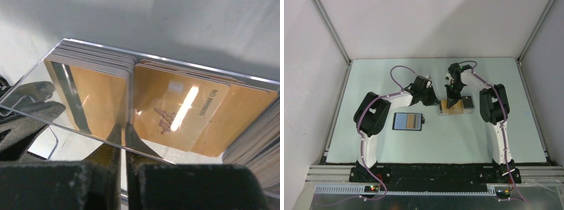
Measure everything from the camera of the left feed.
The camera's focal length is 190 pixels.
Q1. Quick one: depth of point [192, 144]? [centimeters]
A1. 14.5 cm

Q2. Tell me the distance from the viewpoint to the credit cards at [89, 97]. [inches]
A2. 4.6 in

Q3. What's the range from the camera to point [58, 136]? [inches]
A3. 10.5 in

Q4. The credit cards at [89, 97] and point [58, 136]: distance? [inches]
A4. 7.1 in

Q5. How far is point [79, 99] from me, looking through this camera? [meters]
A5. 0.121 m

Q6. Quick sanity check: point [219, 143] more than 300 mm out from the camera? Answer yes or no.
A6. no

